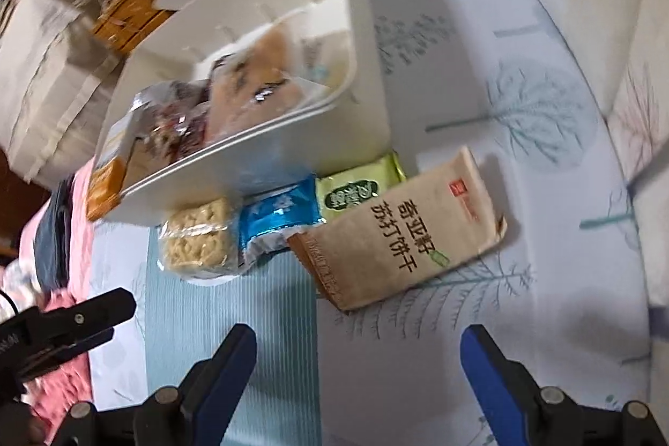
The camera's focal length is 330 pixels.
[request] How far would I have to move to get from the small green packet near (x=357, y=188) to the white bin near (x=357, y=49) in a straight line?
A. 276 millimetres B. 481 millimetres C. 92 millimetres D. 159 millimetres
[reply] C
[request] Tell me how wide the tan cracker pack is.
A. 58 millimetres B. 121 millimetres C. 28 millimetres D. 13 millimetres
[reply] A
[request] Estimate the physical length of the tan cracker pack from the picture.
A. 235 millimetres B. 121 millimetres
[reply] B
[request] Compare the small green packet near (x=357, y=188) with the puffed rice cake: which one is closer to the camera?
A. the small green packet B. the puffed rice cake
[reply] A
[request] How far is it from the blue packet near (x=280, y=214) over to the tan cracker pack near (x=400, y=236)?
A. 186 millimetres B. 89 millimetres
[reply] B
